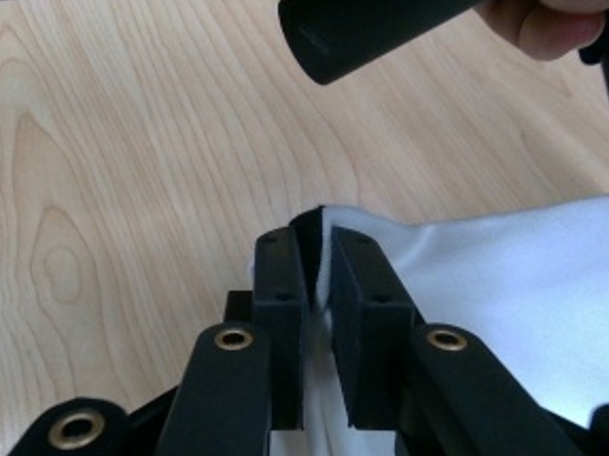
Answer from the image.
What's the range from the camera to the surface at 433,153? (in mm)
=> 230 mm
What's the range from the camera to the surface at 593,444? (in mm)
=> 59 mm
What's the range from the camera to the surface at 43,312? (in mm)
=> 153 mm
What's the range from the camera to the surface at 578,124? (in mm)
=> 262 mm
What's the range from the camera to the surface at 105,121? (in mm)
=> 207 mm
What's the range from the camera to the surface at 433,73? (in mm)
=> 268 mm
